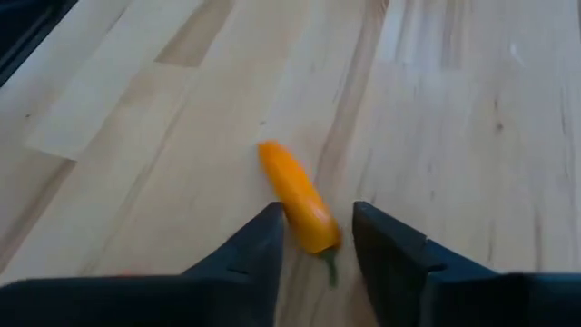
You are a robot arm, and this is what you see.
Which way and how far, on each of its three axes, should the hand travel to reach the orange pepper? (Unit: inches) The orange pepper is 0.2 inches left, 0.1 inches down and 0.2 inches back.
